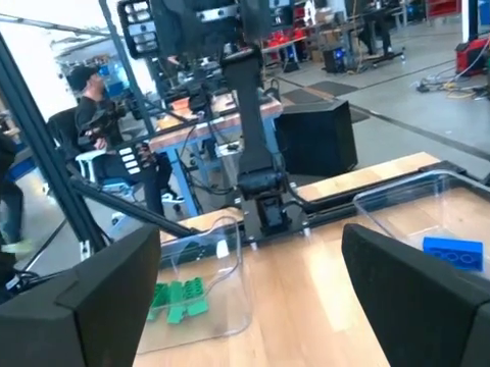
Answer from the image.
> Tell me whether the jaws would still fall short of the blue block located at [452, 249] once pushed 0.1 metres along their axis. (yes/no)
yes
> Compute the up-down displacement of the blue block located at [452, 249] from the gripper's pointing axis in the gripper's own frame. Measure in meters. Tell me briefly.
The blue block located at [452, 249] is 0.172 metres down.
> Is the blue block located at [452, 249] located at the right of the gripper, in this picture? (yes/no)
yes
